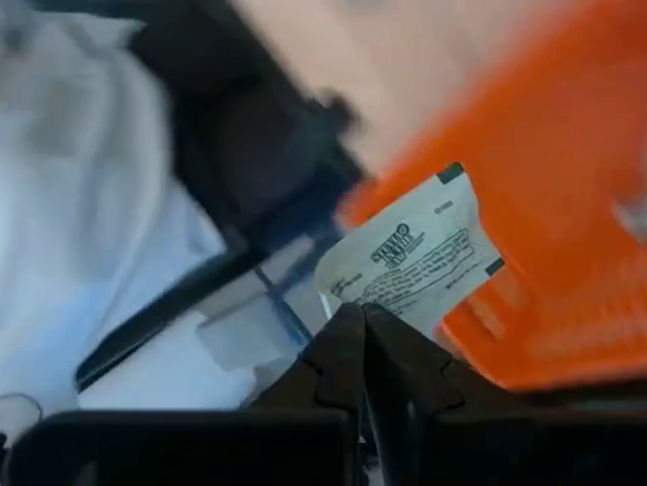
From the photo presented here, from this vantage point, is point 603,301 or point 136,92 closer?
point 603,301

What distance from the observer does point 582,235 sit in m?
0.192

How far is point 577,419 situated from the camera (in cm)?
3.5

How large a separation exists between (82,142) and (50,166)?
1.90 inches

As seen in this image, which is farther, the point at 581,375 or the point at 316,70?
the point at 316,70

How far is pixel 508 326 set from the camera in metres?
0.211

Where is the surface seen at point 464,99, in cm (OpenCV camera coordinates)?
(6.2, -6.4, 19.5)

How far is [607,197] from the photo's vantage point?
0.178m

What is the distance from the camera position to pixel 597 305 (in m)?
0.185

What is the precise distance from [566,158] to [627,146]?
21 mm

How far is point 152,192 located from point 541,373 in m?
0.470

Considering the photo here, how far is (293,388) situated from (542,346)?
16.7 cm

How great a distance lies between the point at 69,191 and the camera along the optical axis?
0.469 metres

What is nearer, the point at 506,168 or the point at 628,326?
the point at 628,326

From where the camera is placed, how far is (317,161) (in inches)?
10.35

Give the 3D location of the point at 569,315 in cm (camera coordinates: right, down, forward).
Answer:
(10.9, 3.2, 19.4)

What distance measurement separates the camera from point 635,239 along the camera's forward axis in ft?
0.586

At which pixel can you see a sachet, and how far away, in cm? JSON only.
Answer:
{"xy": [411, 261], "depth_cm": 11.6}
